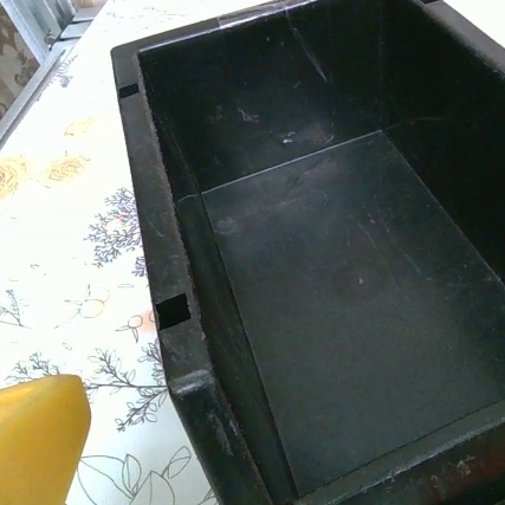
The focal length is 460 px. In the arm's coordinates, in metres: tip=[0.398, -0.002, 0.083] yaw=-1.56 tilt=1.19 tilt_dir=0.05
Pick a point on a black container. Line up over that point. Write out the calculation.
Black container: pixel (408, 230)
Spot straight below the gripper: (338, 476)
Offset right in the image ~ 0.036 m
Offset up in the image ~ 0.094 m
Image right, in the arm's axes = (cos(yaw), sin(yaw)) = (cos(-1.56), sin(-1.56)) = (0.011, -1.000)
Image up, in the arm's axes = (-sin(yaw), cos(yaw)) = (1.000, 0.011)
Move = offset right * image right + offset up * image up = 0.036 * (0.011, -1.000) + 0.094 * (1.000, 0.011) = (0.094, -0.035) m
New position = tip + move = (0.398, -0.002) + (0.094, -0.035) = (0.492, -0.037) m
Length of the move = sqrt(0.094**2 + (-0.035)**2) = 0.100 m
Already lined up (within 0.02 m)? 0.100 >= 0.02, so no
